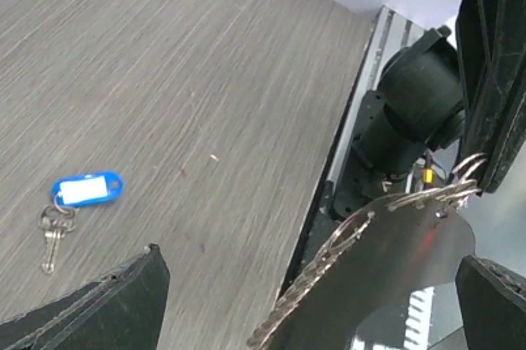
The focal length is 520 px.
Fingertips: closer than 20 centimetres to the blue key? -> nope
